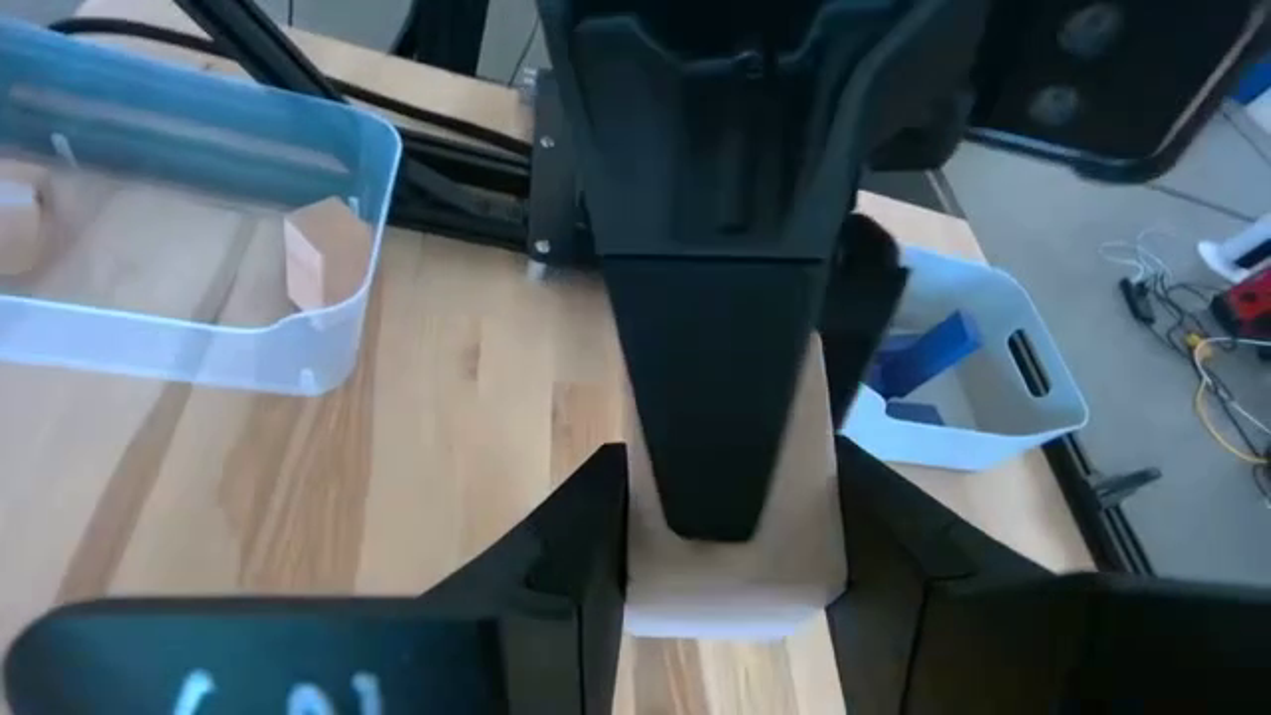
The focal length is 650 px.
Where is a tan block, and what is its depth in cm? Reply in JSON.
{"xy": [324, 229], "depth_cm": 30.9}
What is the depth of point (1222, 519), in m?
2.107
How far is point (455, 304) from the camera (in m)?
0.395
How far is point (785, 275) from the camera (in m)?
0.079
